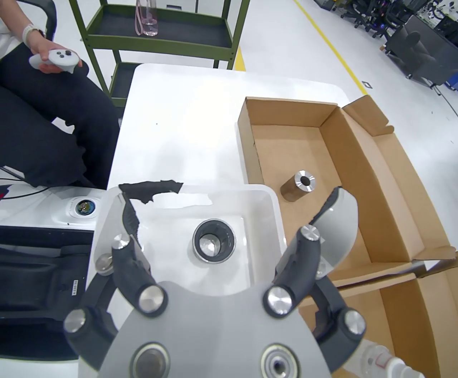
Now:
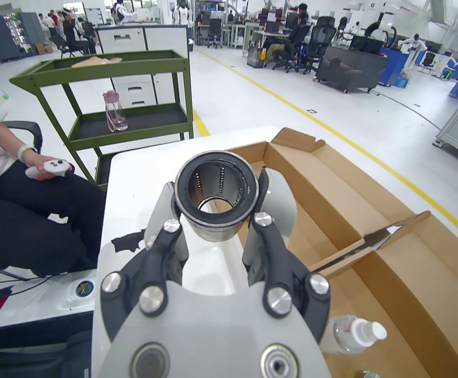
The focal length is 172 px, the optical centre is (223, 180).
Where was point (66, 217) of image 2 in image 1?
[72, 127]
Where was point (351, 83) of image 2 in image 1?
[420, 70]
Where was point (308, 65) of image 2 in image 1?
[382, 29]
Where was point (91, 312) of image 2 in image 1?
[89, 231]
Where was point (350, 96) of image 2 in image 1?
[412, 84]
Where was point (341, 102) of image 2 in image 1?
[400, 86]
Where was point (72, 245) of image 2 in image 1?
[76, 158]
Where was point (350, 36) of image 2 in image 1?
[441, 15]
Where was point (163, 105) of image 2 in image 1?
[205, 16]
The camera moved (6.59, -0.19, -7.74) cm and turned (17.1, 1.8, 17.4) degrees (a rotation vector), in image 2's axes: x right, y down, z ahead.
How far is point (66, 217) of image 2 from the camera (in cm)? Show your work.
Same point in image 1: (72, 127)
Lens distortion: too large to triangulate
Depth ≈ 56.0 cm
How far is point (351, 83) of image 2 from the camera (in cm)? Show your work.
Same point in image 1: (420, 70)
Lens distortion: too large to triangulate
Depth ≈ 251.5 cm
